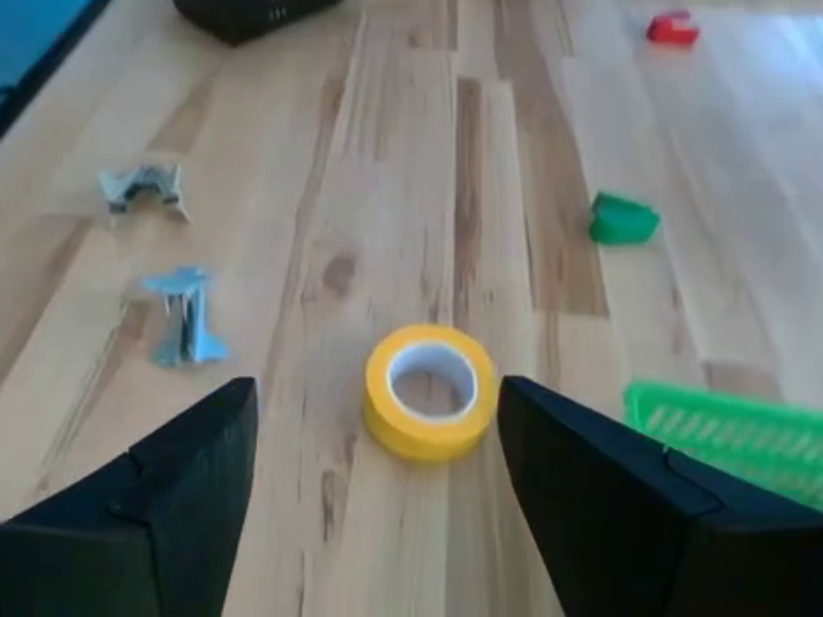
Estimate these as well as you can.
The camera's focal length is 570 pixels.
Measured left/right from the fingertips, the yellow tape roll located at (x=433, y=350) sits 38mm right.
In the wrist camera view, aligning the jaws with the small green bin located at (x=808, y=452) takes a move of 181mm right and 82mm down.
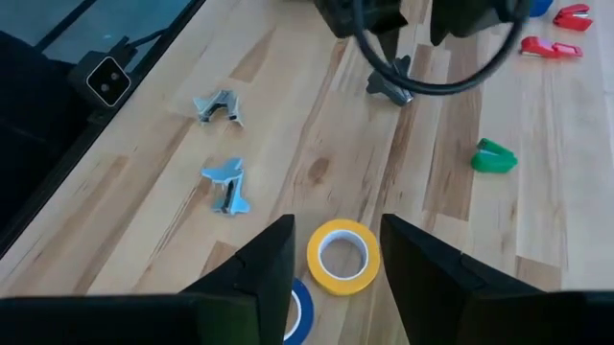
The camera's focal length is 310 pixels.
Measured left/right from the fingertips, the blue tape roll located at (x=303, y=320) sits 18mm left.
